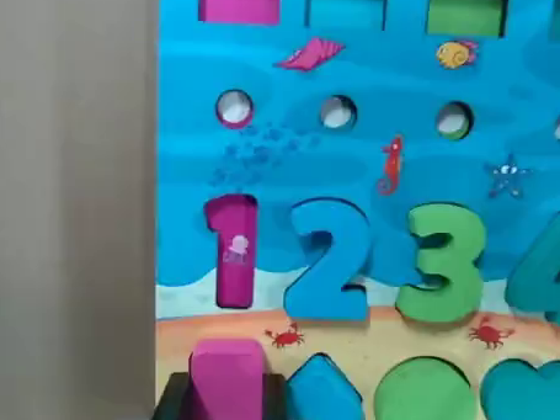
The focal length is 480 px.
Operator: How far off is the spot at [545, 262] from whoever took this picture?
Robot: 16.8 cm
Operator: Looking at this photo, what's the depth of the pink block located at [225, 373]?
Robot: 14.5 cm
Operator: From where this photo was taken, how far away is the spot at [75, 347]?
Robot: 17.0 cm
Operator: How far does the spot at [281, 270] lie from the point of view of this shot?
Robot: 16.9 cm
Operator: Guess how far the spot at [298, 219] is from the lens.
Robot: 16.4 cm
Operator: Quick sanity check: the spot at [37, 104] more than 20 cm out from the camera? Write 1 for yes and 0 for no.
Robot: 0
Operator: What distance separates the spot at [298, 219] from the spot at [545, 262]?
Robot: 8.7 cm
